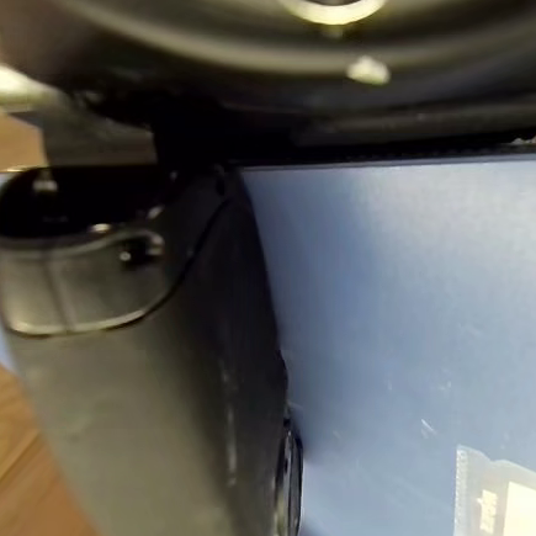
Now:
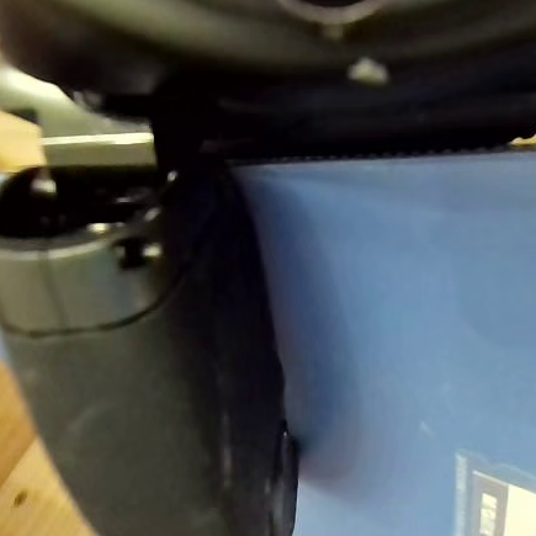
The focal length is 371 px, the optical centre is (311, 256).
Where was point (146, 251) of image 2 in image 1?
moved
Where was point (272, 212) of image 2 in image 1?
moved
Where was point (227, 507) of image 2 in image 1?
on the gripper
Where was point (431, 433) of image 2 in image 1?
moved
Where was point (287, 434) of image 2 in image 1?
on the gripper
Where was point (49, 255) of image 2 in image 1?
moved
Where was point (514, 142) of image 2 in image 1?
on the gripper
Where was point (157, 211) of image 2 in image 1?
on the gripper
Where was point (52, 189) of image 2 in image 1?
on the gripper
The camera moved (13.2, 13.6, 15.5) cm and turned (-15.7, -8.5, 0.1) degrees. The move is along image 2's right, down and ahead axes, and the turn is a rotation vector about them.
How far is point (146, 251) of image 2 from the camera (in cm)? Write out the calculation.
In image 1: it moved, so can't triangulate
Depth ≈ 4.8 cm
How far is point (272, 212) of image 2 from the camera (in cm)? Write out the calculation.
In image 1: it moved, so can't triangulate
Depth ≈ 6.8 cm
